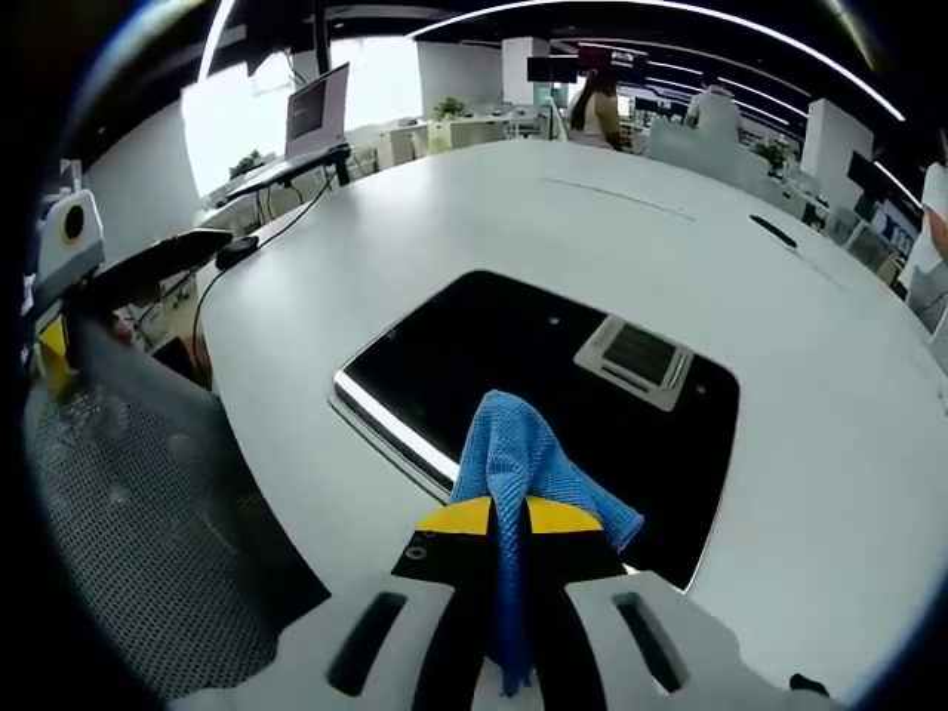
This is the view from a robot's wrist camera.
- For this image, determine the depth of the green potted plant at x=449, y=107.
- 334.5 cm.
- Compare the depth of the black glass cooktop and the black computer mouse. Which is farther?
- The black computer mouse.
